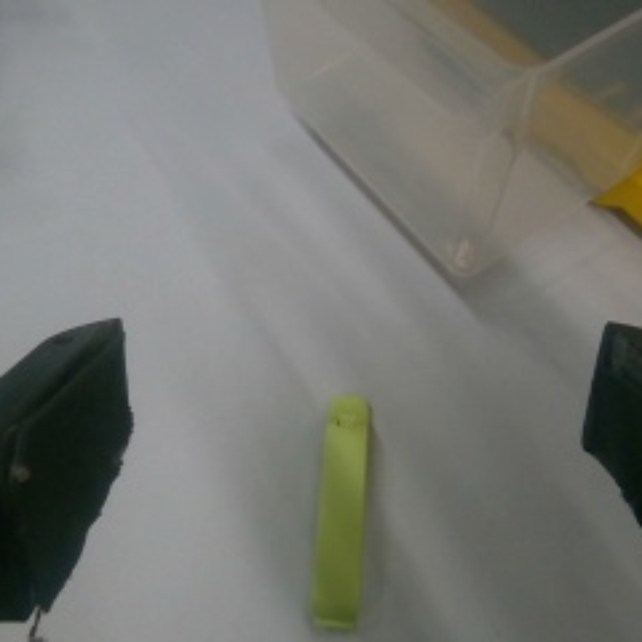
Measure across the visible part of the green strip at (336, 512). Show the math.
Physical size ≈ 1.2 cm
Endpoints: (319, 511), (362, 514)
Size in pixels = √((362 - 319)² + (514 - 511)²) = 43 px
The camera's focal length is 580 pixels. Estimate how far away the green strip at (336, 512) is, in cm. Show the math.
Distance from the camera = focal length · physical size / size in pixels = 580 · 1.2 / 43 = 16.2 cm
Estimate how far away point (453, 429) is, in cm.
18.4
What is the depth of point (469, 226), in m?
0.160
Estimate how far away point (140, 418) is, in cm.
19.2
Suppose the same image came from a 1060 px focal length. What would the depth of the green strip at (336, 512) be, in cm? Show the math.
Distance from the camera = focal length · physical size / size in pixels = 1060 · 1.2 / 43 = 29.6 cm
